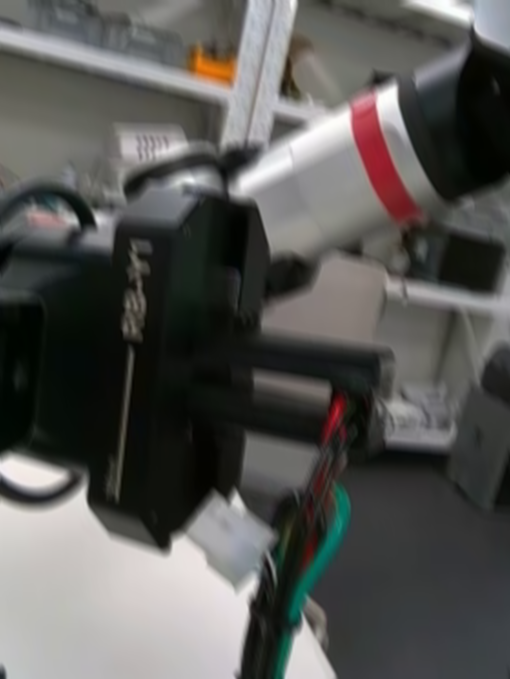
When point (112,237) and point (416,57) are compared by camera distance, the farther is point (416,57).
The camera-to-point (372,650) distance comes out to 2.11 metres.
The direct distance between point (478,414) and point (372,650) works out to 1.75 metres.
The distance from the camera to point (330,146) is 0.46 metres.
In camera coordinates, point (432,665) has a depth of 2.10 metres.
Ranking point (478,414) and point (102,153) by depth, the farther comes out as point (478,414).
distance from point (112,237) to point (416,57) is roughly 3.42 metres
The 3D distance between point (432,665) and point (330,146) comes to 2.04 metres.
